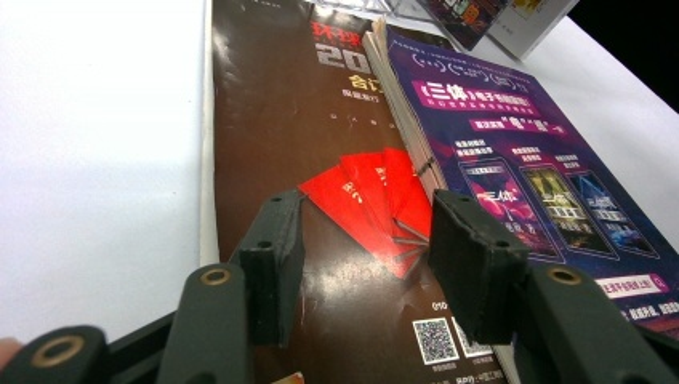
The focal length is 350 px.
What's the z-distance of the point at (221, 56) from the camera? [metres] 0.194
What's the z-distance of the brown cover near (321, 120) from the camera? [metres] 0.192
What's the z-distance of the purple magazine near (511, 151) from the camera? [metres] 0.226
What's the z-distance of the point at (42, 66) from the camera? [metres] 0.156
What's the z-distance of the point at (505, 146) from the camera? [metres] 0.226
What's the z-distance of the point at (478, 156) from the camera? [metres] 0.209
